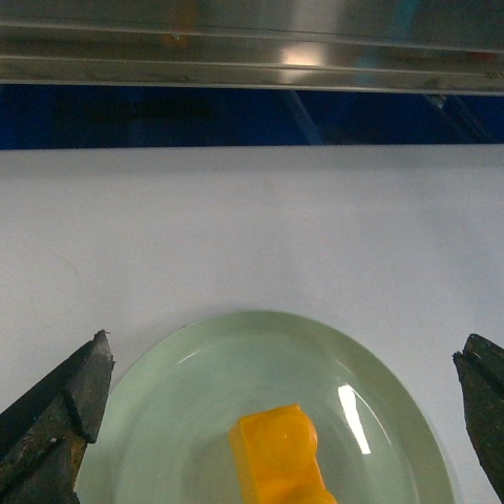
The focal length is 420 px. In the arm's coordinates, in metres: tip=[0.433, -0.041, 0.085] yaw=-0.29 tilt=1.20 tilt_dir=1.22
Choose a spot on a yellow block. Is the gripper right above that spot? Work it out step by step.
Yellow block: at (284, 457)
Where the gripper would land: (226, 477)
Gap right in the picture ≈ 0.019 m
Gap up in the picture ≈ -0.002 m
Picture right, in the arm's axes = (cos(yaw), sin(yaw)) = (cos(-0.29), sin(-0.29)) = (0.958, -0.286)
Picture up, in the arm's axes = (-sin(yaw), cos(yaw)) = (0.286, 0.958)
Move = gap right × picture right + gap up × picture up = 0.019 × (0.958, -0.286) + (-0.002) × (0.286, 0.958) = (0.018, -0.007) m
New position = tip + move = (0.433, -0.041) + (0.018, -0.007) = (0.451, -0.048) m
Length of the move = √(0.018² + (-0.007)²) = 0.019 m
Lined up (within 0.02 m)? 0.019 < 0.02, so yes
